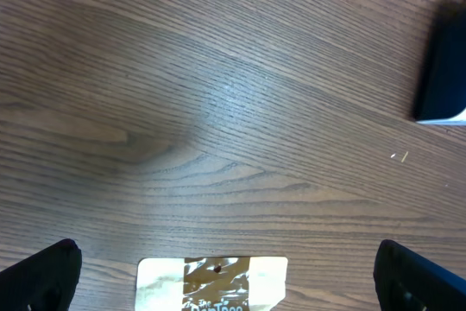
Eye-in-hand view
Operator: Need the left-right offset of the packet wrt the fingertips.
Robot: 0.4 inches to the left
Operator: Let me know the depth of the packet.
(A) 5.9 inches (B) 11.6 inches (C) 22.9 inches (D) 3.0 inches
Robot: (B) 11.6 inches
